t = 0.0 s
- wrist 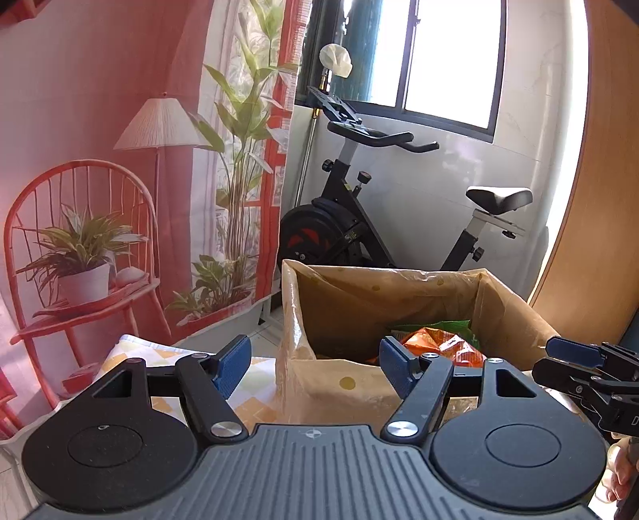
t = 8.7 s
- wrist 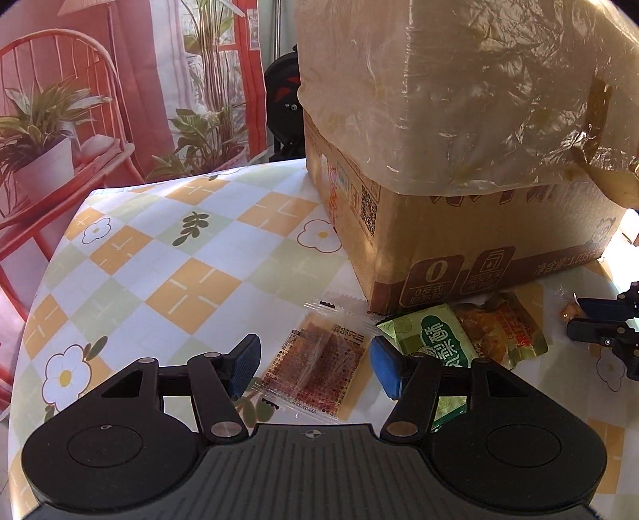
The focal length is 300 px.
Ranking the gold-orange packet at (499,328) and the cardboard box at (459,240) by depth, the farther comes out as the gold-orange packet.
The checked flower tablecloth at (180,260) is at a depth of 23.1 cm.
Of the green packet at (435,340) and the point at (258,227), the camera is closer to the green packet at (435,340).
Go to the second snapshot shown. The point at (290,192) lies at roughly 29.2 cm from the camera.
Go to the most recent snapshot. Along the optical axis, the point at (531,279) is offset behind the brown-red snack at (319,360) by 2.6 cm.
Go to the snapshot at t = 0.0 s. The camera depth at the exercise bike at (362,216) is 119.2 cm.
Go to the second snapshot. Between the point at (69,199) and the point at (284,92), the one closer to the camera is the point at (69,199).
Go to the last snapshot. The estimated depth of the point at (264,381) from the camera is 16.3 cm.
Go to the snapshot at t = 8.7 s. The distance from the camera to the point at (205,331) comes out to 18.6 cm.
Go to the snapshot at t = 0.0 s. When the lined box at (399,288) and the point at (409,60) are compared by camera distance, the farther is the point at (409,60).
